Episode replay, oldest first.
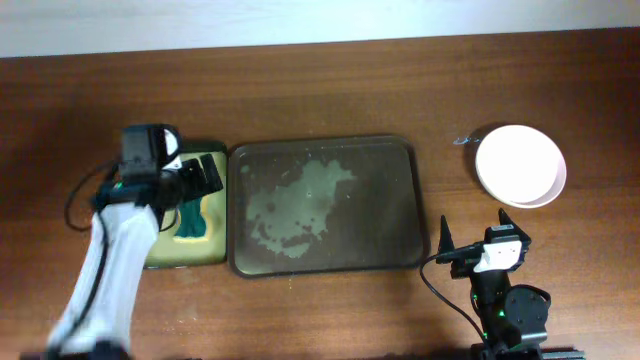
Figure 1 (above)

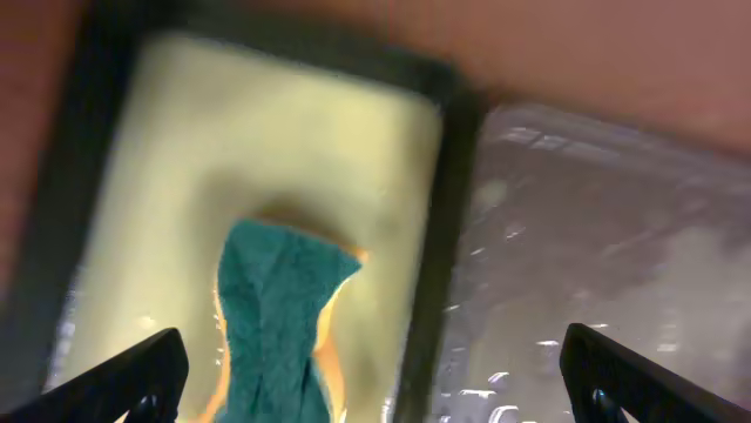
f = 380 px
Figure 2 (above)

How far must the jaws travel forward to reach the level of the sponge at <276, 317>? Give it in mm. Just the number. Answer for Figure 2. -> 66
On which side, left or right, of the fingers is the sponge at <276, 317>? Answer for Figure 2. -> left
